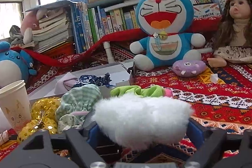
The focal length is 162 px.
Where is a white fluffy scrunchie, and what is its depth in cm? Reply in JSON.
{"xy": [142, 119], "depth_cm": 11.2}
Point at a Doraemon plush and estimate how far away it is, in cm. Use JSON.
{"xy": [165, 29], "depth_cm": 42.9}
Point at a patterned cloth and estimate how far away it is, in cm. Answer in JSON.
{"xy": [245, 101], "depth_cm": 22.1}
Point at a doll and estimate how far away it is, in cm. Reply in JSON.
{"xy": [243, 29], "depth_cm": 37.0}
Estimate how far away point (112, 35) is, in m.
0.568
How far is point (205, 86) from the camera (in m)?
0.304
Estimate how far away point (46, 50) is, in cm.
57.3
